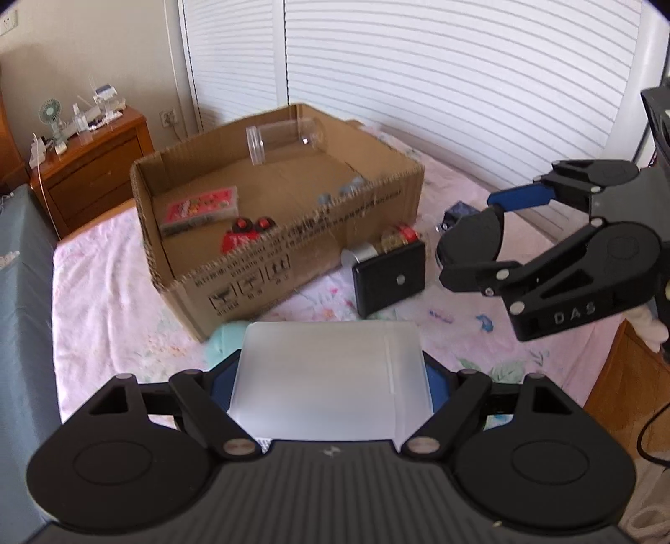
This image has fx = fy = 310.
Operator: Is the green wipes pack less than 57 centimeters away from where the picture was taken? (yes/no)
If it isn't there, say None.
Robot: None
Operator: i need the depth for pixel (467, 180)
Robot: 39.7 centimeters
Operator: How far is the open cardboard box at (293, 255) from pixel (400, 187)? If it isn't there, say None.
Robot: 11.3 centimeters
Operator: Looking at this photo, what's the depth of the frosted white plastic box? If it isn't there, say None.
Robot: 12.3 centimeters
